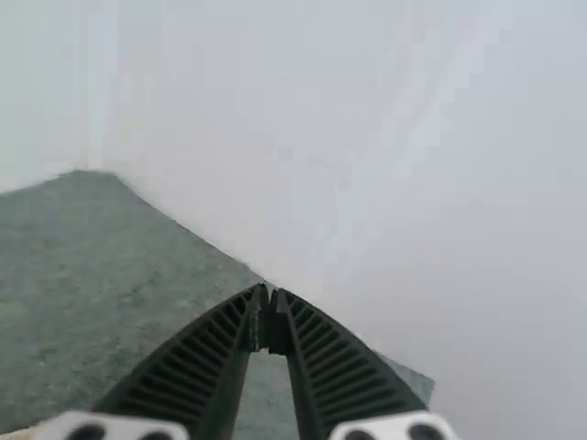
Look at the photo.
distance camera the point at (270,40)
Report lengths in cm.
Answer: 44.2
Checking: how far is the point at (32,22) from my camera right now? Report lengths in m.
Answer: 0.478
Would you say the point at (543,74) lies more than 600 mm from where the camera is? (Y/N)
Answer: N
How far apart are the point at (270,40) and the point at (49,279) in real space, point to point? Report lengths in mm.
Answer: 350
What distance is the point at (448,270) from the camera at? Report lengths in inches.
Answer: 18.3
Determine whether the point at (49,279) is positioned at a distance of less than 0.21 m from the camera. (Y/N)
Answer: N
